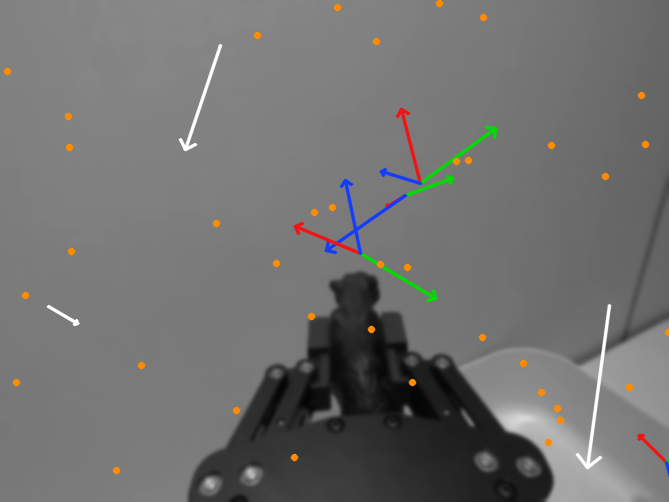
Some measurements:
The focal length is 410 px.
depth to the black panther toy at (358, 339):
167 millimeters
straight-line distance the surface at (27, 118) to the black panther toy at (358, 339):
165 millimeters
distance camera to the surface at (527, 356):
398 millimeters
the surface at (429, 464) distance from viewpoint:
110 millimeters
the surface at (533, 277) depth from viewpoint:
384 millimeters
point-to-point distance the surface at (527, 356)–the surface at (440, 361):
291 millimeters
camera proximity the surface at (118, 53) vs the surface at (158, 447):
The surface at (118, 53)
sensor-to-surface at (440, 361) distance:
155 millimeters
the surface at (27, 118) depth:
170 millimeters
